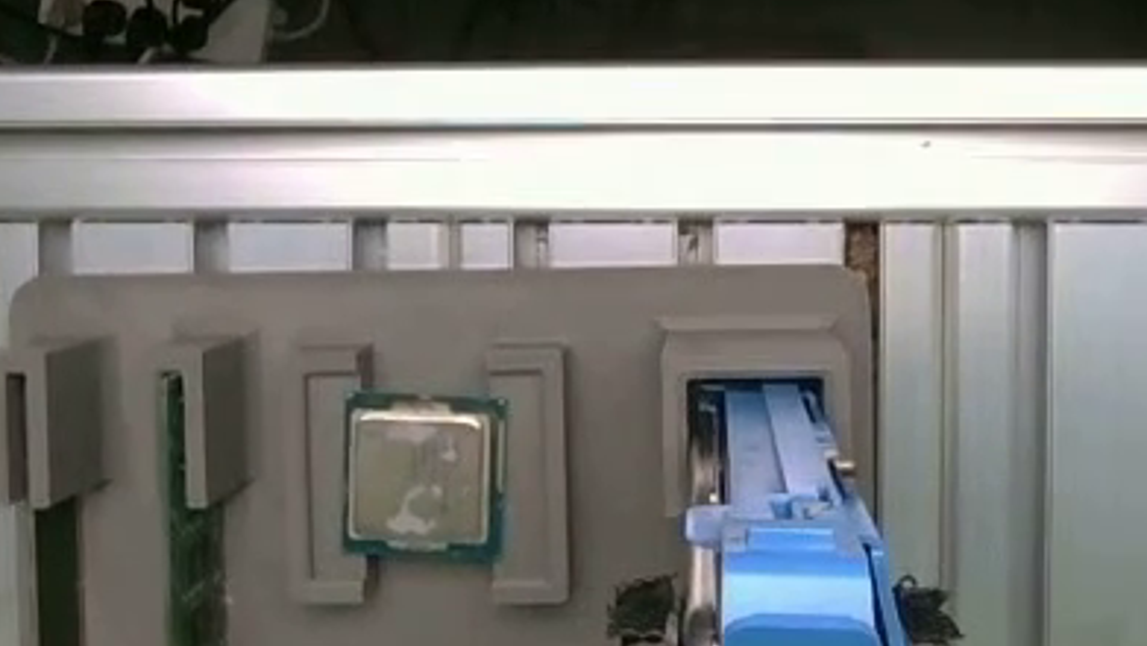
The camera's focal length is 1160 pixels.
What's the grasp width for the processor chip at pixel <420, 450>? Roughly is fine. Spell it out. three centimetres
